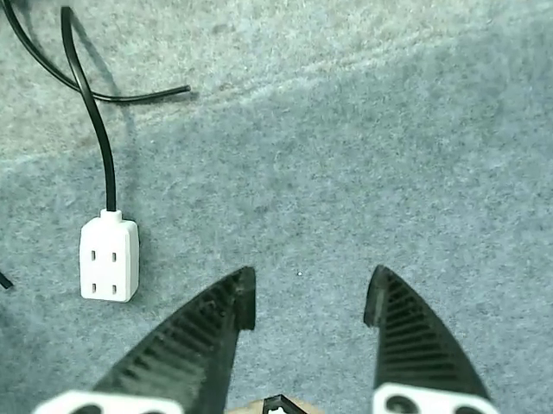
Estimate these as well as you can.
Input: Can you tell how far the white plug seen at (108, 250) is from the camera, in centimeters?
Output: 23.1 cm
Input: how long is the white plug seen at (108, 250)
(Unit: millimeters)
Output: 55 mm
